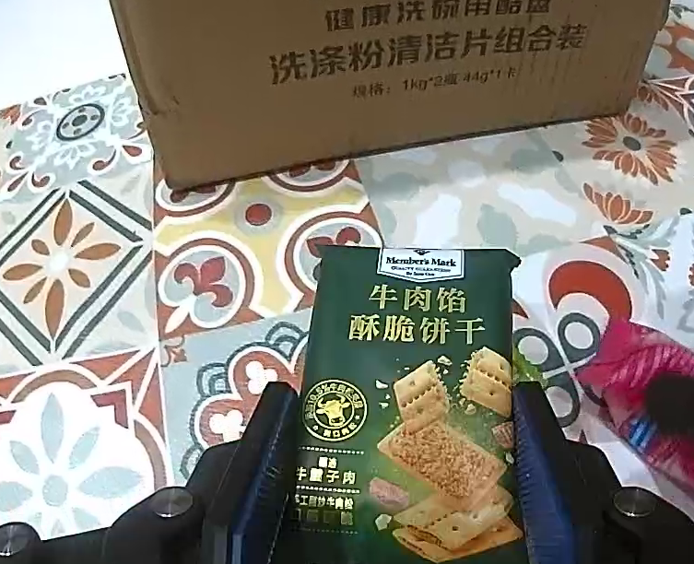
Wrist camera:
From this vantage point, how far off is the spot at <412, 312>? (in centimetres) Tell me briefly.
Answer:
Roughly 12.6 cm.
Is the green cracker packet located at <418, 419> nearer the camera than the spot at <334, 74> is?
Answer:
Yes.
How far off is the spot at <440, 30> from whoever took this picture? (in centimetres) Tell me briefly.
Answer:
Approximately 19.9 cm.
